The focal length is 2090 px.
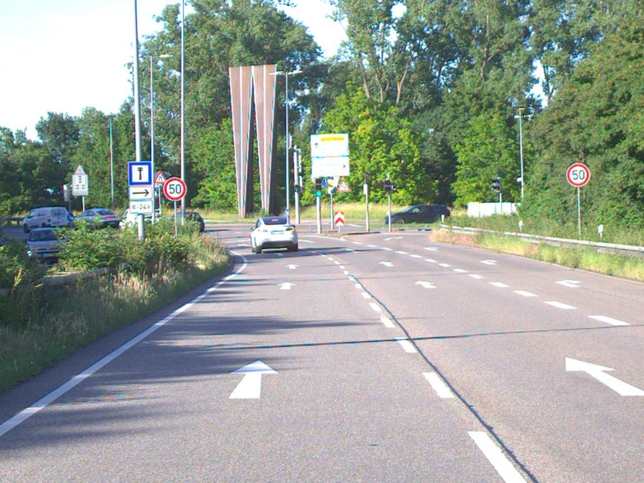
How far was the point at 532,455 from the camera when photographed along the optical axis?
549 inches

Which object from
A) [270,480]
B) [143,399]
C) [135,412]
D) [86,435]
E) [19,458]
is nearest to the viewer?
[270,480]

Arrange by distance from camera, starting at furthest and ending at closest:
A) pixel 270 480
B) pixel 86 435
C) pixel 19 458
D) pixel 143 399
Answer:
pixel 143 399 > pixel 86 435 > pixel 19 458 > pixel 270 480

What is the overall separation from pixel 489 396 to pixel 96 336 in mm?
8622

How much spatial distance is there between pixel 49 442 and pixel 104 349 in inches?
421

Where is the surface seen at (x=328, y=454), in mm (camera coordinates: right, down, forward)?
(45, 1413, 13953)

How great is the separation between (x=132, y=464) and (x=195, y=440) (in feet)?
4.36

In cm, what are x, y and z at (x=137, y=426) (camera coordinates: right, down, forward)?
(-140, 139, 1577)

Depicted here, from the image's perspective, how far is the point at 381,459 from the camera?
537 inches

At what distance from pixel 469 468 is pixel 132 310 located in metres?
17.9

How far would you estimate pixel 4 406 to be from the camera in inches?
694

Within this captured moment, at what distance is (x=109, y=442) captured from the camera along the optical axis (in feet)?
48.4

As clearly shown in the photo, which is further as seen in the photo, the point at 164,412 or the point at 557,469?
the point at 164,412

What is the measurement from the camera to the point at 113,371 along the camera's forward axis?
71.3 feet

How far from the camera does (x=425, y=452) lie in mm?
13966

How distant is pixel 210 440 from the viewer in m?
14.8

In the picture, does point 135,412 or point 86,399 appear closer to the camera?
point 135,412

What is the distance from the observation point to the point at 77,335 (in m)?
24.6

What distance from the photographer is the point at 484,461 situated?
13.6m

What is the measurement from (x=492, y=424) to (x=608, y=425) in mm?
883

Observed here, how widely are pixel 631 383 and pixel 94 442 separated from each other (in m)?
6.77

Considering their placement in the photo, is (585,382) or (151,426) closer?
(151,426)

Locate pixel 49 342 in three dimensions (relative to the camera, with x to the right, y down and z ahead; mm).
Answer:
(-2886, 1061, 22144)
